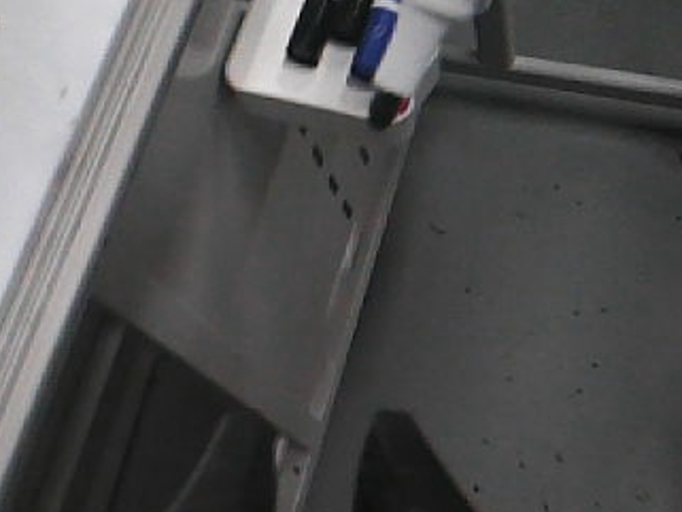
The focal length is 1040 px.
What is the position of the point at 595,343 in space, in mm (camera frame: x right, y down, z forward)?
(249, 84, 1042)

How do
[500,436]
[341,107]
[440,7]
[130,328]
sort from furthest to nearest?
[500,436]
[341,107]
[130,328]
[440,7]

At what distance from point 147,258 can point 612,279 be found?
74.5 centimetres

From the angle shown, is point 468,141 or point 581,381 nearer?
point 581,381

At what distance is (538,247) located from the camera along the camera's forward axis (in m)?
1.086

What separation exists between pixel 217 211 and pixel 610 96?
69.5 cm

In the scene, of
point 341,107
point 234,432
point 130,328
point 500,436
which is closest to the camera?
point 234,432

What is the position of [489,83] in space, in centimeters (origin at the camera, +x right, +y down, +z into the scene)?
(16.5, -19.1, 115.8)

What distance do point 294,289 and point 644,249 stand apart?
58.0 cm

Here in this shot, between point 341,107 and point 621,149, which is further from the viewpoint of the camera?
point 621,149

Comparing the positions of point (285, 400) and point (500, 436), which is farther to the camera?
point (500, 436)

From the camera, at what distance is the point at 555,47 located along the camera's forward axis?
115.5cm

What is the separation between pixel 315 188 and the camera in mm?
592

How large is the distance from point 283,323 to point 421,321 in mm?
512

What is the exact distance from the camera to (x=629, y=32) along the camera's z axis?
1.142 meters

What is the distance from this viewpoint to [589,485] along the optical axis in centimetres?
99.8

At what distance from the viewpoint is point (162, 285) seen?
0.419 meters

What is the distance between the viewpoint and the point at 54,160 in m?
0.277

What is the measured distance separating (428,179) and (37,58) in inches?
34.60

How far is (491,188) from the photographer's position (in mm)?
1118

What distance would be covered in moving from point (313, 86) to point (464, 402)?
0.649 m

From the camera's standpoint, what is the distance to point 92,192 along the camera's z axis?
28.0cm

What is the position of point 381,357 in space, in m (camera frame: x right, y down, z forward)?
(0.041, 0.104, 1.077)
